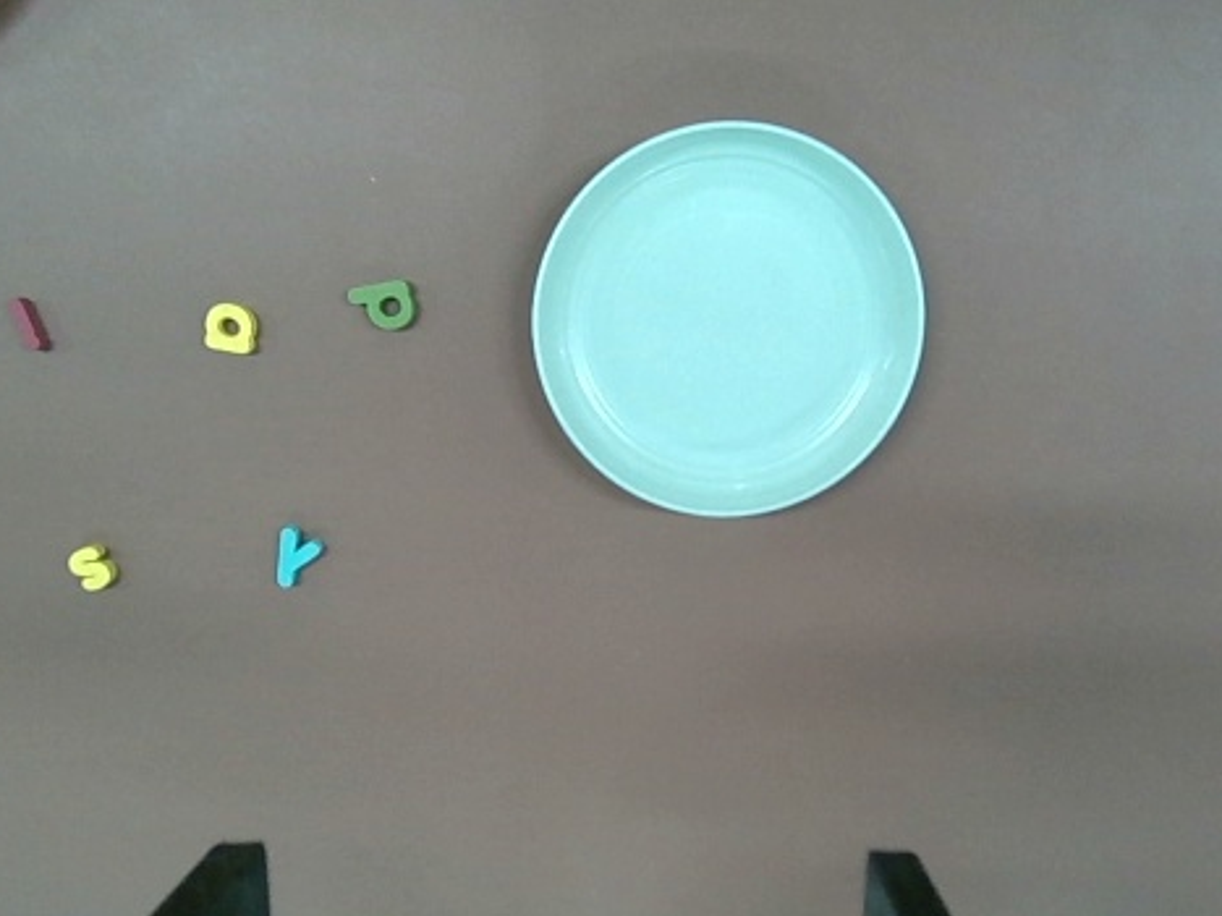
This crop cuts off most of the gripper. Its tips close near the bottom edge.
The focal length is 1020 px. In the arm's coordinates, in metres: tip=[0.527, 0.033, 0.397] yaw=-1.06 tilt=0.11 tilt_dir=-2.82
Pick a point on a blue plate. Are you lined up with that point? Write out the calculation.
Blue plate: at (726, 310)
Spot straight below the gripper: (628, 459)
Gap right in the picture ≈ 0.052 m
Gap up in the picture ≈ 0.078 m
Picture right, in the arm's axes = (cos(yaw), sin(yaw)) = (cos(-1.06), sin(-1.06)) = (0.489, -0.872)
Picture up, in the arm's axes = (-sin(yaw), cos(yaw)) = (0.872, 0.489)
Move = gap right × picture right + gap up × picture up = 0.052 × (0.489, -0.872) + 0.078 × (0.872, 0.489) = (0.093, -0.007) m
New position = tip + move = (0.527, 0.033) + (0.093, -0.007) = (0.620, 0.026) m
Distance to move = √(0.093² + (-0.007)²) = 0.093 m
Lined up (within 0.02 m)? 0.093 ≥ 0.02, so no
